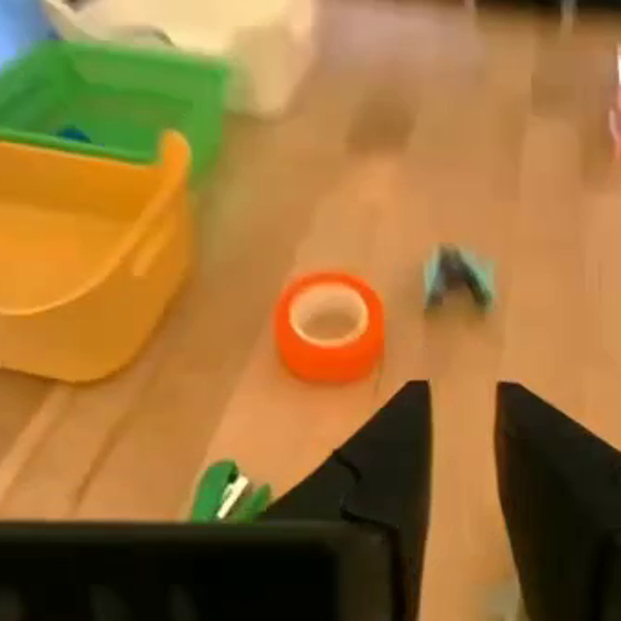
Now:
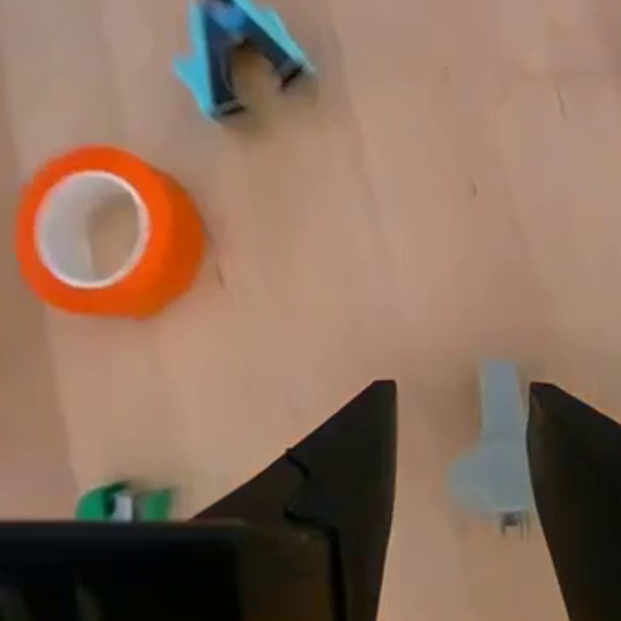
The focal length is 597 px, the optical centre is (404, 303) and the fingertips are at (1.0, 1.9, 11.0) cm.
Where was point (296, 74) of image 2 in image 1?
[481, 303]
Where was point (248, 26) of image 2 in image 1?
[465, 268]
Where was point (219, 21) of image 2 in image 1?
[448, 259]
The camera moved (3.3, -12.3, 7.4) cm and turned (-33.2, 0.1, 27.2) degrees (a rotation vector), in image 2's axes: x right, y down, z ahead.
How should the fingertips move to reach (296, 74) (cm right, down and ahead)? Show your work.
In image 1: (481, 303)
Lens distortion: small
Corrected for the turn = (481, 303) rotated by (33.2, -0.1, -27.2) degrees = (391, -119)
Parallax in y = -119 - 74 = -193 px
Pixels from centre = -119 - 303 = -422 px
Depth = (focal length * move down - pixels from centre * move ahead) / parallax = (597 * (-12.3) - (-422) * 7.4) / (-193) = (-7343.1 - (-3122.8)) / (-193) = -4220.3 / (-193) = 21.9 cm
Right of the camera = (x - centre x) * depth / focal length = (296 - 404) * 21.9 / 597 = -4.0 cm
Down from the camera = (y - centre y) * depth / focal length = (74 - 303) * 21.9 / 597 = -8.4 cm
From the fingertips = (right, down, depth) - fingertips = (-4.0, -8.4, 21.9) - (1.0, 1.9, 11.0) = (-5.0, -10.3, 10.9) cm
Would closing now pinch that exact spot? no
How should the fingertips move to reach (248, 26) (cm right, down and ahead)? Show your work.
In image 1: (465, 268)
Lens distortion: small
Corrected for the turn = (465, 268) rotated by (33.2, -0.1, -27.2) degrees = (354, -157)
Parallax in y = -157 - 26 = -183 px
Pixels from centre = -157 - 303 = -460 px
Depth = (focal length * move down - pixels from centre * move ahead) / parallax = (597 * (-12.3) - (-460) * 7.4) / (-183) = (-7343.1 - (-3404)) / (-183) = -3939.1 / (-183) = 21.5 cm
Right of the camera = (x - centre x) * depth / focal length = (248 - 404) * 21.5 / 597 = -5.6 cm
Down from the camera = (y - centre y) * depth / focal length = (26 - 303) * 21.5 / 597 = -10.0 cm
From the fingertips = (right, down, depth) - fingertips = (-5.6, -10.0, 21.5) - (1.0, 1.9, 11.0) = (-6.6, -11.9, 10.5) cm
Would closing now pinch that exact spot? no
